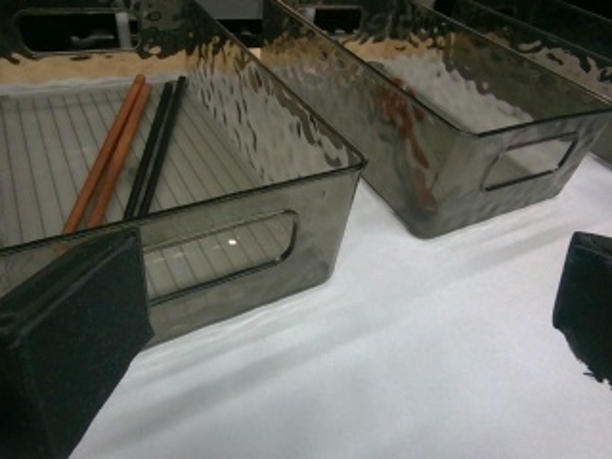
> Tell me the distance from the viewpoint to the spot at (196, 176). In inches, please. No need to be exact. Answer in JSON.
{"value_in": 11}
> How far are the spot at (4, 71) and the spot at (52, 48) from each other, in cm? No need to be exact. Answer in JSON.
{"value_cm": 4}
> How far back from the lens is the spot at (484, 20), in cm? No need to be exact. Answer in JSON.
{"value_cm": 44}
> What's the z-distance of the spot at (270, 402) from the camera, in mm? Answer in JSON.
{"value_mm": 176}
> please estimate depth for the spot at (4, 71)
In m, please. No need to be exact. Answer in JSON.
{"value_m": 0.31}
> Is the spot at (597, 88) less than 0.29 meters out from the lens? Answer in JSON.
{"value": false}
